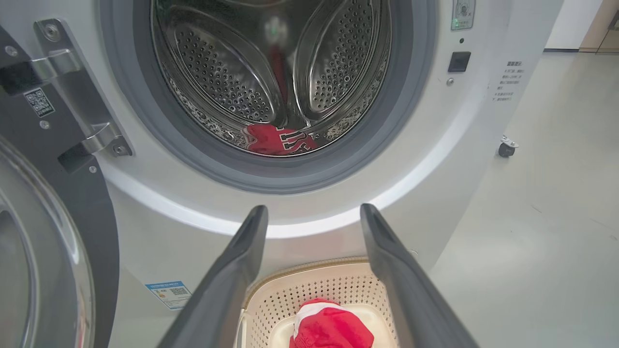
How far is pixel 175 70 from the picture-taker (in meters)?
0.249

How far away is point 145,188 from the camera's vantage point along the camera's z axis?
0.955ft

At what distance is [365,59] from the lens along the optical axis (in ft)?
0.871

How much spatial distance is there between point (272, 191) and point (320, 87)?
0.498ft

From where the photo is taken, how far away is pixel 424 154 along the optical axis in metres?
0.319

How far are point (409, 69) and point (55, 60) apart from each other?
0.320 m

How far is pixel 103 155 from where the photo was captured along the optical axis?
0.253 metres

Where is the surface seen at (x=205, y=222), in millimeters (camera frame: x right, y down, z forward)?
(-148, 75, 333)

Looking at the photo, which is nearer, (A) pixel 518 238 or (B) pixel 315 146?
(B) pixel 315 146

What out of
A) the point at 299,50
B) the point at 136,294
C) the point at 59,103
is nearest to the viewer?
the point at 59,103

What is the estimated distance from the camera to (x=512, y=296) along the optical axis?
19.12 inches

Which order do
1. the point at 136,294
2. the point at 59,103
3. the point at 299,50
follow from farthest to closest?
the point at 136,294 > the point at 299,50 > the point at 59,103

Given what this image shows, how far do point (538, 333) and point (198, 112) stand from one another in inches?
27.71

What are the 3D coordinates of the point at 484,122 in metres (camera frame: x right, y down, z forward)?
(0.209, -0.056, 0.283)

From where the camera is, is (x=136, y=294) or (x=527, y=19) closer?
(x=527, y=19)

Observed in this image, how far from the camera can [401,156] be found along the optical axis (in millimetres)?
321

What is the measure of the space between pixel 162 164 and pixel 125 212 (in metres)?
0.087

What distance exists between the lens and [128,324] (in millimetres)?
457

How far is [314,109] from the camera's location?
0.309 metres

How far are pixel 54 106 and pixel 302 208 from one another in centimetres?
28.6

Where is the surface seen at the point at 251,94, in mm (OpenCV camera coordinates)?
(-72, -91, 289)

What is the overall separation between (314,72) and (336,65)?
0.086 feet

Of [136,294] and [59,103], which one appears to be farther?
[136,294]
